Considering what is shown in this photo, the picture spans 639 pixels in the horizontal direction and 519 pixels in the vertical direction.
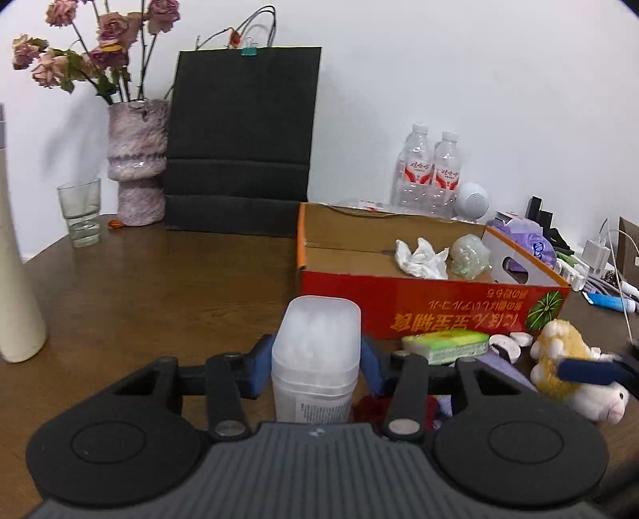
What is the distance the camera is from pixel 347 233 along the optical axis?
1.500ft

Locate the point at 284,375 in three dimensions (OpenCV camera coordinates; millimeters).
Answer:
(-13, 43, 113)

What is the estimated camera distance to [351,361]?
0.383ft

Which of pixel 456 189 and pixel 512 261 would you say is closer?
pixel 512 261

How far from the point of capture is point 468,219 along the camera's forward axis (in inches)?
22.48

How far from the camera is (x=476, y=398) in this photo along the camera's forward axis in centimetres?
6.7

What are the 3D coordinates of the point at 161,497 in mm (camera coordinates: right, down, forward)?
(-27, 40, 35)

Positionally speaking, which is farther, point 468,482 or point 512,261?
point 512,261

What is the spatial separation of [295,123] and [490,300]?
1.213ft

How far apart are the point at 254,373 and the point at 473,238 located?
408 mm

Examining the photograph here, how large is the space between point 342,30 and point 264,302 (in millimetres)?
529

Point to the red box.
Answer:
(431, 308)

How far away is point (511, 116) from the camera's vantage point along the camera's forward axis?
519mm

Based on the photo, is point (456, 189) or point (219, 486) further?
point (456, 189)

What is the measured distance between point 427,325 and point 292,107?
1.210 feet

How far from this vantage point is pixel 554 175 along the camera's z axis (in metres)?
0.578

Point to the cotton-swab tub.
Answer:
(316, 359)

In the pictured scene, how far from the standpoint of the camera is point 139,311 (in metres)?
0.269

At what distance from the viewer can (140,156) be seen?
0.429m
